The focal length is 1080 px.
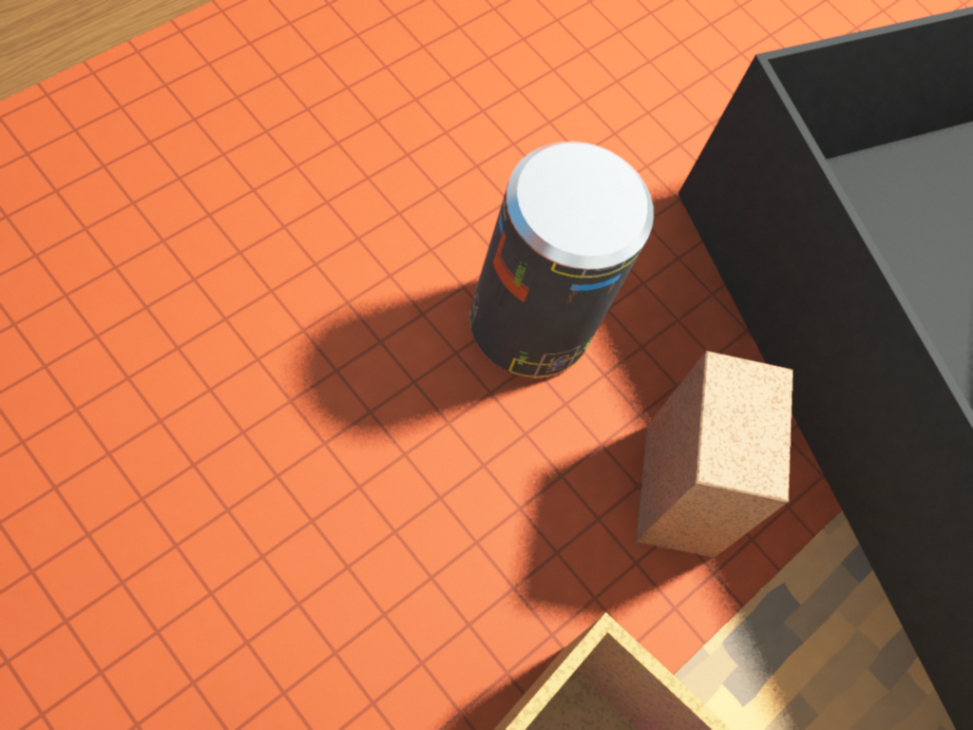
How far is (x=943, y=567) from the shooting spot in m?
0.49

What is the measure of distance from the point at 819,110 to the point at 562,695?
0.34 metres

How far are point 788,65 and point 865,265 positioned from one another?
0.12 m

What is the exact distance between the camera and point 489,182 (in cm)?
61.3

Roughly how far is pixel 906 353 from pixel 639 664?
0.18 metres

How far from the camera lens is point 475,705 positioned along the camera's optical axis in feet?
1.61

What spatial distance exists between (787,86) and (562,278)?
18.2cm

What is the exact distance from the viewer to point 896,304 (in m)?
0.47

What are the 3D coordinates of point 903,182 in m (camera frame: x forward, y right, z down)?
(0.655, 0.253, -0.111)

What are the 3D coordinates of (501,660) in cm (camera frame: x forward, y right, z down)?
(50.1, 0.7, 13.7)

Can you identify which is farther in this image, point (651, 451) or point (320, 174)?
point (320, 174)

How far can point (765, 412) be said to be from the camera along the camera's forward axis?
18.61 inches

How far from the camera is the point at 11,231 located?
55.4 centimetres

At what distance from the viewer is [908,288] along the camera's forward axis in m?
0.62

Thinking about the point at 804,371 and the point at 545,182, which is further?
the point at 804,371

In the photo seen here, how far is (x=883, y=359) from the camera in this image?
19.47 inches

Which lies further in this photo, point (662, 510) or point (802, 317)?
point (802, 317)
